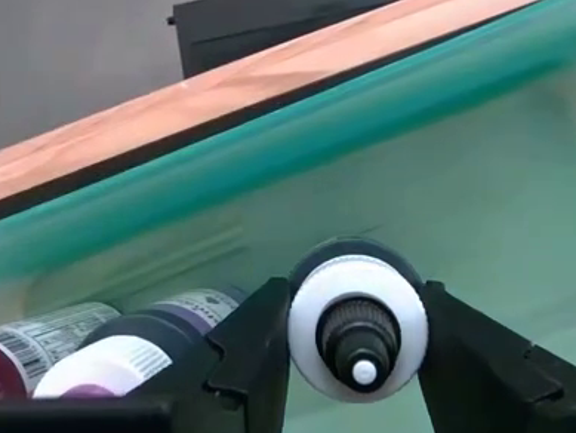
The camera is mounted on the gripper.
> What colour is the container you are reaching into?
The container is green.
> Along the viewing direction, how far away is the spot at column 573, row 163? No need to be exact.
175 millimeters
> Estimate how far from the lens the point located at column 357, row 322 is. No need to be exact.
85 millimeters
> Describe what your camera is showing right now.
My black gripper fingers are on either side of a bottle with a black nozzle, over a green bin where more bottles are lying at the lower left.
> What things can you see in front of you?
bottles, a green bin, a wooden edge, gripper fingers
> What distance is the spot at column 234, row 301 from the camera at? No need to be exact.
172 millimeters
